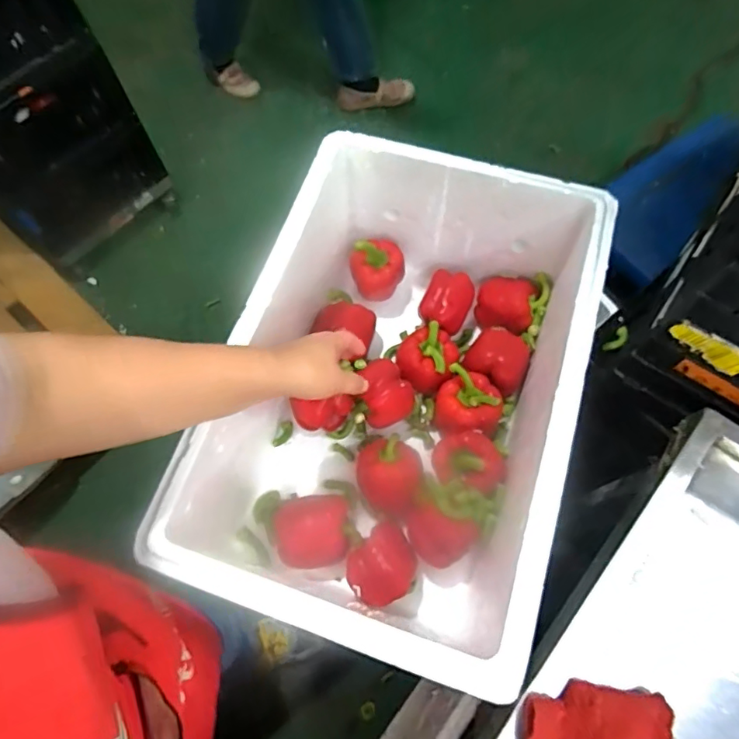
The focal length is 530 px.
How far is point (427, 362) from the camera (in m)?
0.682
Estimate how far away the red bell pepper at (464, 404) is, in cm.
69.0
